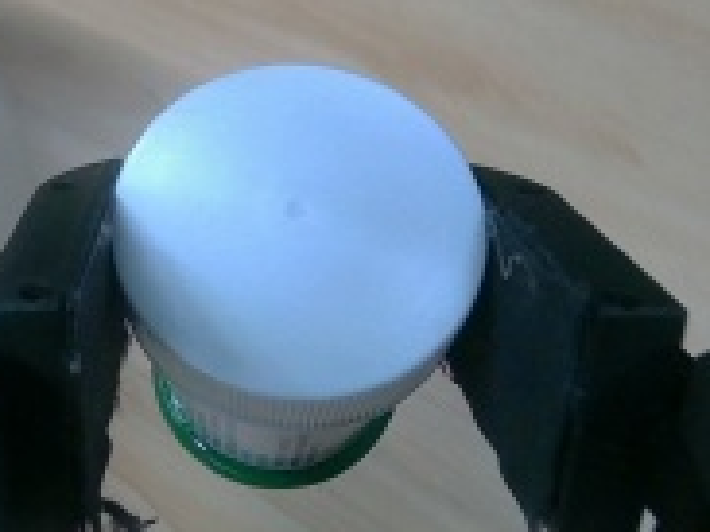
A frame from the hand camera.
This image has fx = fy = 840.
Where along the depth axis is the white cap @ (296, 234), counting from the camera? Round it. Write numbers in words.
nine centimetres

How long would a straight line from the point at (114, 227) to the white cap @ (296, 234) be? Round it. Write numbers in words.
two centimetres

Tell me the depth offset from the point at (296, 475) to the point at (110, 498). Round it. Write numbers in words.
eleven centimetres

Compare the point at (91, 9) with the point at (114, 227): which one is closer to the camera?
the point at (114, 227)

Work out how far the point at (386, 374) is from the camera's viewpoint. Round it. Write numbers in words.
eight centimetres

how far between the point at (36, 382) and the point at (386, 374)
Round it. Write numbers in words.
three centimetres

